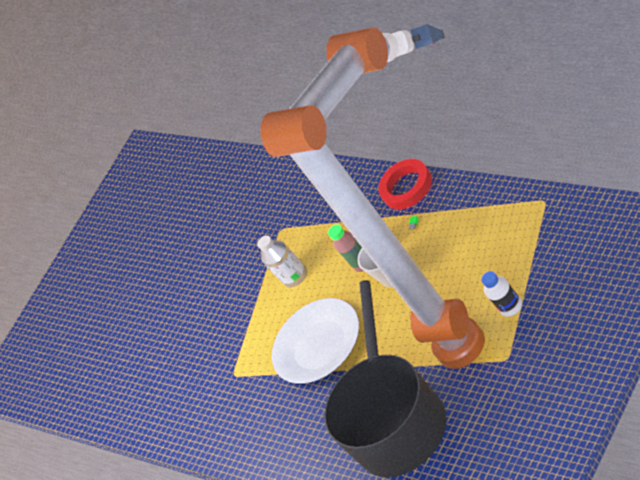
### What's the depth to the point at (362,377)?
356 cm

### At what distance from the camera does the bottle seen at (346,245) appear?
378 cm

### Estimate, in the real 3D scene, the distance from the bottle seen at (346,245) to the plate seen at (315,340).
20 cm

### Estimate how far the point at (310,446) lies from the point at (351,414) in the physical scene.
12 cm

